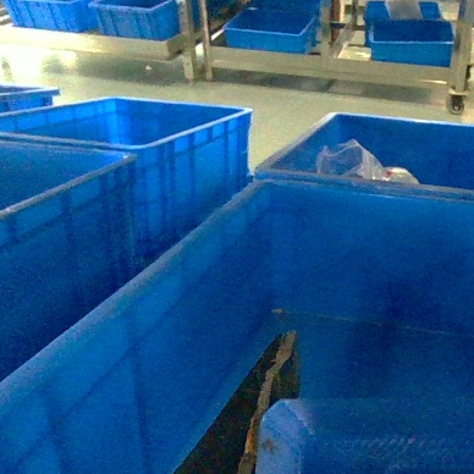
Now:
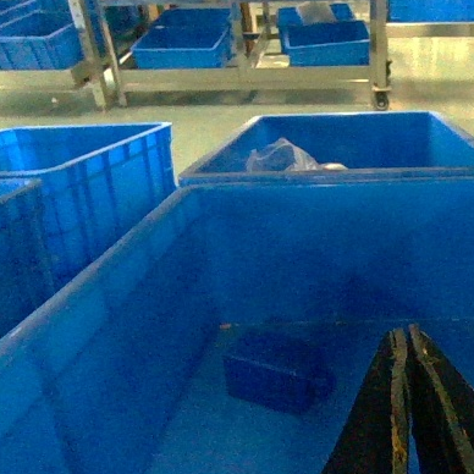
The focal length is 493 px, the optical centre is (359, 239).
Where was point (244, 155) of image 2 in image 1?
[316, 151]
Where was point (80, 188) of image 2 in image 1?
[166, 164]
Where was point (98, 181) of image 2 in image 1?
[182, 159]
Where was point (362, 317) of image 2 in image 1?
[403, 323]
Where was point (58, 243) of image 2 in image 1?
[141, 212]
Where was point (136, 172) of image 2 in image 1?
[215, 153]
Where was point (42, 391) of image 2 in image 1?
[126, 350]
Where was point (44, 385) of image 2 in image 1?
[129, 346]
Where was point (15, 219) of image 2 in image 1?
[112, 188]
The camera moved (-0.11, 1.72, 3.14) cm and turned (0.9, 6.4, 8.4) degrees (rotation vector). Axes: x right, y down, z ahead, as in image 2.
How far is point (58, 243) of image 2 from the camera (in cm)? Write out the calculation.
In image 1: (141, 212)
Lens distortion: small
Corrected for the turn = (141, 212) rotated by (-0.9, -6.4, -8.4) degrees = (71, 257)
Disparity in y = 257 - 243 = 14 px
Pixels from centre = 257 - 239 = 18 px
Depth = (focal length * move down - pixels from centre * move ahead) / disparity = (493 * 1.72 - 18 * 3.14) / 14 = (847.96 - 56.52) / 14 = 791.44 / 14 = 56.5 cm
